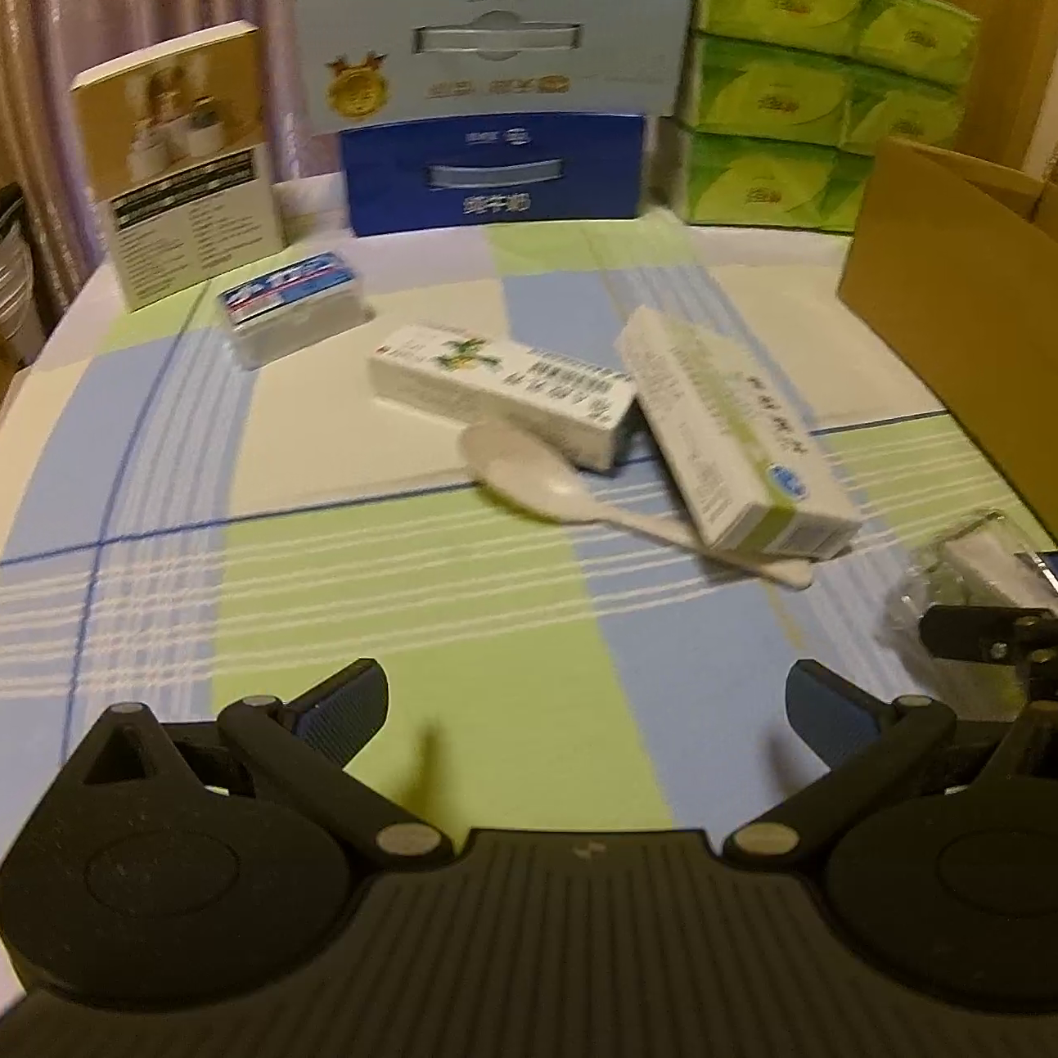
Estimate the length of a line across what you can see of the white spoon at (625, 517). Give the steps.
Real size: about 13.1 cm
Edge pixels: (457, 440), (741, 571)
Size in pixels = sqrt((741 - 457)^2 + (571 - 440)^2) = 313 px
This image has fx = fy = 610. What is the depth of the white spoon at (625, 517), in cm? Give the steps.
Distance from the camera = focal length * real size / size in pixels = 610 * 13.1 / 313 = 25.5 cm
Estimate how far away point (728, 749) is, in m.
0.192
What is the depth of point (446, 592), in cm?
22.7
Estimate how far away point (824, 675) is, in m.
0.123
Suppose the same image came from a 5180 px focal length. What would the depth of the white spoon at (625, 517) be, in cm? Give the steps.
Distance from the camera = focal length * real size / size in pixels = 5180 * 13.1 / 313 = 216.8 cm
